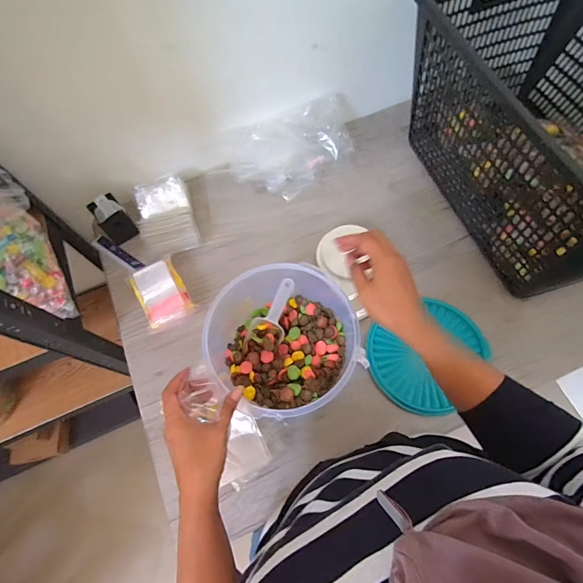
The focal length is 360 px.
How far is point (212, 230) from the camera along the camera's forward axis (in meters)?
0.761

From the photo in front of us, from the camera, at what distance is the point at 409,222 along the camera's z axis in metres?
0.748

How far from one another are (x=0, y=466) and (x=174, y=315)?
111.0 cm

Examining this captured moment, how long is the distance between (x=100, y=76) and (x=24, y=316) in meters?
0.441

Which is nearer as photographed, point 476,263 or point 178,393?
point 178,393

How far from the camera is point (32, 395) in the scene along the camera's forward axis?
0.921 meters

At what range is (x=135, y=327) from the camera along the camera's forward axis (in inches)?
26.94

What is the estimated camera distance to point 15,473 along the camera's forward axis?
4.072 feet

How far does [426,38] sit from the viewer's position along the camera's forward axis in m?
0.581

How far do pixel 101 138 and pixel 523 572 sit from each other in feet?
2.720

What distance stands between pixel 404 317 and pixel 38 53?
68.7cm

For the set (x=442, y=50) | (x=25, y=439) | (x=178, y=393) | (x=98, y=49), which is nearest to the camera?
(x=178, y=393)

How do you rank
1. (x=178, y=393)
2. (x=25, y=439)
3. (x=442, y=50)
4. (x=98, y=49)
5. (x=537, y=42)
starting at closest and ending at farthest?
(x=178, y=393), (x=442, y=50), (x=98, y=49), (x=537, y=42), (x=25, y=439)

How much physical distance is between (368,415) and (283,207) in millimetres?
454

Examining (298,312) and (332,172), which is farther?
(332,172)

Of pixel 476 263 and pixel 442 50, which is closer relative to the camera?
pixel 442 50

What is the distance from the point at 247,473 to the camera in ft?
1.907

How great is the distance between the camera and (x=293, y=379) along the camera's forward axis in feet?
1.758

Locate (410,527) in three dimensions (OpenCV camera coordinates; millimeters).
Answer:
(74, 147, 223)

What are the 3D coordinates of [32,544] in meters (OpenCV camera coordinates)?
(-0.892, 0.872, 1.238)

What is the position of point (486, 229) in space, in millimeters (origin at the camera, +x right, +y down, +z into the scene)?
(352, -111, 649)

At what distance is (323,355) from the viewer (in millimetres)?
544

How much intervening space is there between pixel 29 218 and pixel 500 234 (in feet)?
2.566
